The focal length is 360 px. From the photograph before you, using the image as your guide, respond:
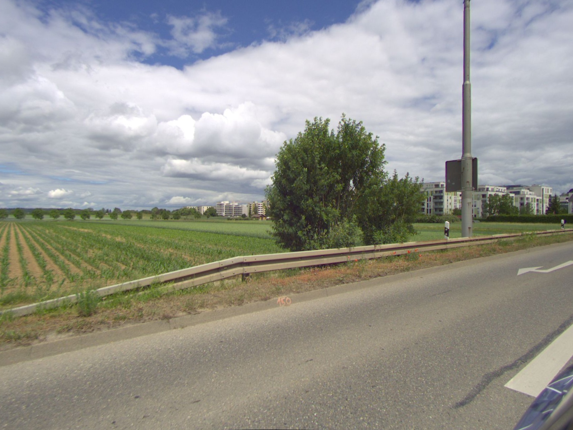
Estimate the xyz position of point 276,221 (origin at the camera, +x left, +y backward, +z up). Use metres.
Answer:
(0.23, -8.50, -0.15)

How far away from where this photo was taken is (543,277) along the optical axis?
8712 millimetres

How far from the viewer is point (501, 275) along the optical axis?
8.75 m

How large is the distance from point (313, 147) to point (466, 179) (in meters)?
8.80

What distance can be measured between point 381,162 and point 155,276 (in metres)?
10.3

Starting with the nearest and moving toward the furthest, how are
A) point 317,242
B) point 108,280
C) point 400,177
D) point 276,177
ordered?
point 317,242 → point 276,177 → point 400,177 → point 108,280

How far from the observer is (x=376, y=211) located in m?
10.3

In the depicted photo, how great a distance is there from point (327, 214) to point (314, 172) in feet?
3.22

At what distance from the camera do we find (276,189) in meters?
8.18

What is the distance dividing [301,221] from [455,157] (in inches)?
377

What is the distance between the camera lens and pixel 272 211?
8.47 metres

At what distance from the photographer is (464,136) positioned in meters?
13.9

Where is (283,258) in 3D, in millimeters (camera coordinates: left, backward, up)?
(63, -7057, -819)

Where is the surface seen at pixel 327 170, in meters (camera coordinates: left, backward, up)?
(-1.03, -9.08, 1.09)

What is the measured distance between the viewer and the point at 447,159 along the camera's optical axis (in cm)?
1489

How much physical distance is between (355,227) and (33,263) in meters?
18.5

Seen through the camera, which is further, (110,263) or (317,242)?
(110,263)

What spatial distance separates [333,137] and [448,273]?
4.34 metres

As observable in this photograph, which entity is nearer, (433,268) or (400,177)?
(433,268)

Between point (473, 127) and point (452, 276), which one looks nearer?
point (452, 276)

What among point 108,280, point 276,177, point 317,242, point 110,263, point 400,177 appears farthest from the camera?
point 110,263

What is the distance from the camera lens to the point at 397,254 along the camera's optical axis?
9.65m

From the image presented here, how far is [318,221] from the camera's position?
8.40 meters
